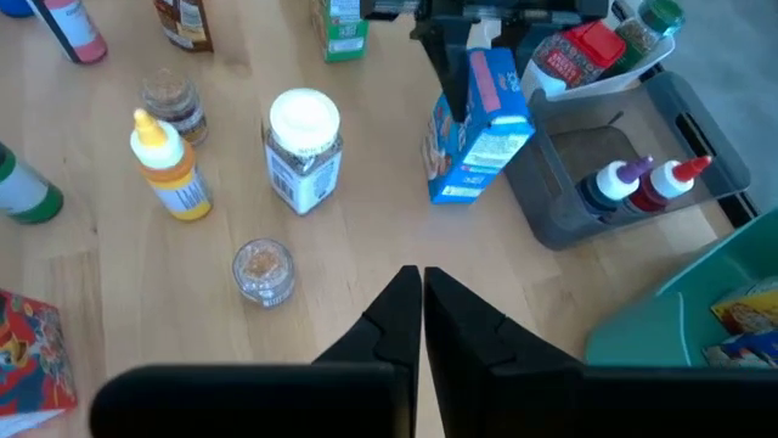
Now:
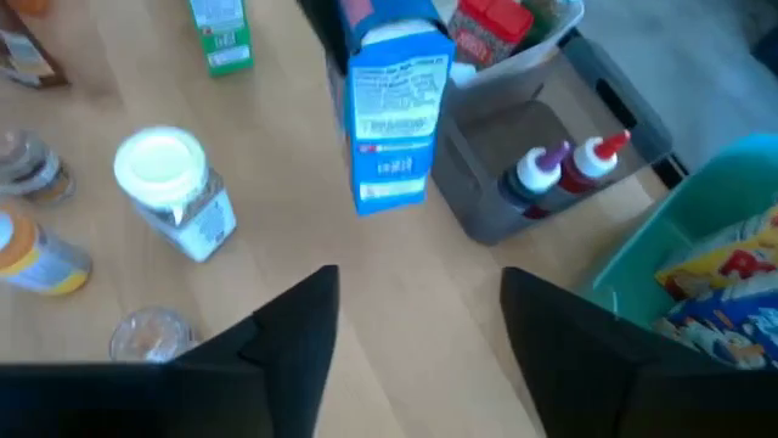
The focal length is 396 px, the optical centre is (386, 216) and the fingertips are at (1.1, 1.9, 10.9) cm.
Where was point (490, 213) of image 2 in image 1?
[561, 215]
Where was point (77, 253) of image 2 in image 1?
[207, 187]
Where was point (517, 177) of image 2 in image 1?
[595, 184]
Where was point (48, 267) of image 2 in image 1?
[193, 190]
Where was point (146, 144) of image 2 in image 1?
[295, 99]
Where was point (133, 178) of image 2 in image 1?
[282, 123]
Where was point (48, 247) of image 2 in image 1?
[196, 175]
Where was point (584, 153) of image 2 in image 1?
[662, 174]
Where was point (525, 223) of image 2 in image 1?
[596, 230]
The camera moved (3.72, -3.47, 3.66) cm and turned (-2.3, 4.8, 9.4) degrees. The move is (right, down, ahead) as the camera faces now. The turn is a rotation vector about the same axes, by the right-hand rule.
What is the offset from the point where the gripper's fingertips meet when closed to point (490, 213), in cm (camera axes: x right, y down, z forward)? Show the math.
Match in image 1: (561, 215)
Lens distortion: small
With the camera's turn undone = (561, 215) rotated by (2.3, -4.8, -9.4) degrees = (519, 174)
Disparity in y = 174 - 213 = -39 px
Pixels from centre = 174 - 216 = -42 px
Depth = (focal length * move down - pixels from centre * move ahead) / disparity = (396 * (-3.47) - (-42) * 3.66) / (-39) = (-1374.12 - (-153.72)) / (-39) = -1220.4 / (-39) = 31.3 cm
Right of the camera = (x - centre x) * depth / focal length = (490 - 386) * 31.3 / 396 = 8.2 cm
Down from the camera = (y - centre y) * depth / focal length = (213 - 216) * 31.3 / 396 = -0.2 cm
Offset = (right, down, depth) - fingertips = (8.2, -0.2, 31.3) - (1.1, 1.9, 10.9) = (7.1, -2.1, 20.4) cm
If I closed now, would that point be between the fingertips? no
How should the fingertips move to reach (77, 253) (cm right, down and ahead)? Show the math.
Match in image 1: (207, 187)
Lens distortion: small
With the camera's turn undone = (207, 187) rotated by (2.3, -4.8, -9.4) degrees = (161, 203)
Disparity in x = 161 - 77 = 84 px
Pixels from centre = 161 - 386 = -225 px
Depth = (focal length * move right - pixels from centre * move ahead) / disparity = (396 * 3.72 - (-225) * 3.66) / 84 = (1473.12 - (-823.5)) / 84 = 2296.62 / 84 = 27.3 cm
Right of the camera: about -21.6 cm
Down from the camera: about 2.6 cm
Offset = (right, down, depth) - fingertips = (-21.6, 2.6, 27.3) - (1.1, 1.9, 10.9) = (-22.7, 0.7, 16.4) cm
If I closed now, would that point be between the fingertips? no
